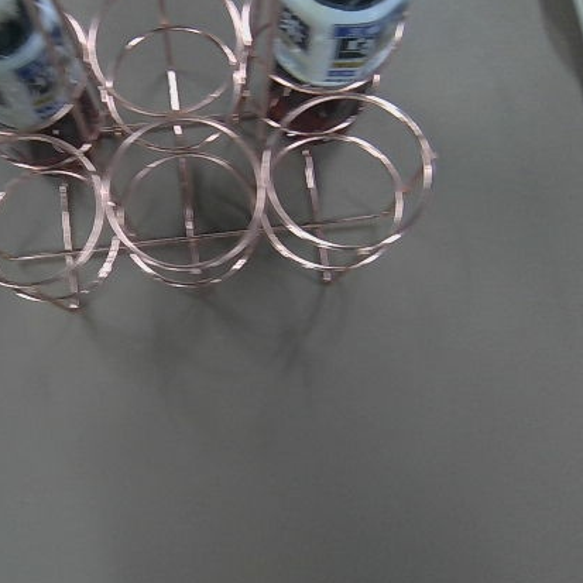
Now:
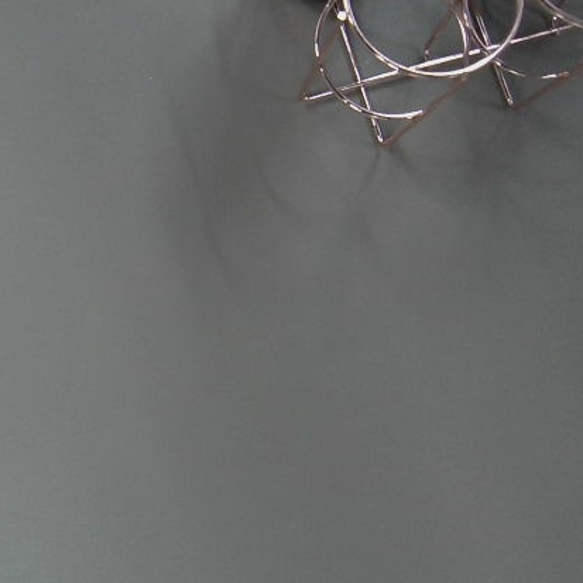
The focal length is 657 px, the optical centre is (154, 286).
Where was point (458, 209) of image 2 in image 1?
[130, 381]
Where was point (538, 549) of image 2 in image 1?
out of view
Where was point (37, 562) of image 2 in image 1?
out of view
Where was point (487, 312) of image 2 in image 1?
[134, 482]
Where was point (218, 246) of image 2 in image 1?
out of view
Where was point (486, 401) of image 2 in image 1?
[112, 566]
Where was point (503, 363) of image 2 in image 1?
[136, 533]
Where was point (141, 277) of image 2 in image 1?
out of view
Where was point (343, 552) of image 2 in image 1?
out of view
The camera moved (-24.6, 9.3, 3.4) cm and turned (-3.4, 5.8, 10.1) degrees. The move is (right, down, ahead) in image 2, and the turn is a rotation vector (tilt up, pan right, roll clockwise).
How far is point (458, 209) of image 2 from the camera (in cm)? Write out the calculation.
In image 1: (130, 381)
Lens distortion: small
Corrected for the turn = (130, 381) rotated by (3.4, -5.8, -10.1) degrees = (77, 351)
Shift in x = 77 - 458 = -381 px
Pixels from centre = 77 - 154 = -77 px
Depth = (focal length * move right - pixels from centre * move ahead) / shift = (657 * (-24.6) - (-77) * 3.4) / (-381) = (-16162.2 - (-261.8)) / (-381) = -15900.4 / (-381) = 41.7 cm
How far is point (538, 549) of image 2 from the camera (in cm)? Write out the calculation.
In image 1: out of view, so can't triangulate
Estimated depth ≈ 39.6 cm
